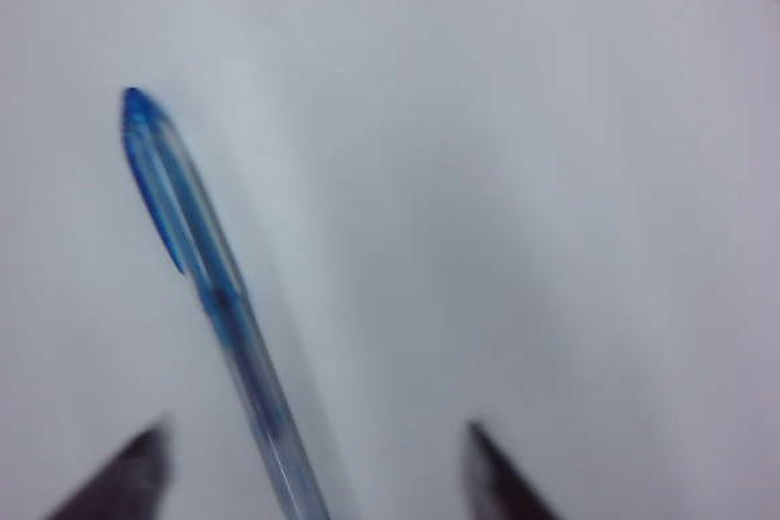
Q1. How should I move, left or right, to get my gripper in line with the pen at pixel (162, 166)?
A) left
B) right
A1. A) left

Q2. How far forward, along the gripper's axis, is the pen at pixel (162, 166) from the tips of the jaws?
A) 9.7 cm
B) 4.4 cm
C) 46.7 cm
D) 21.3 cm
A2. A) 9.7 cm

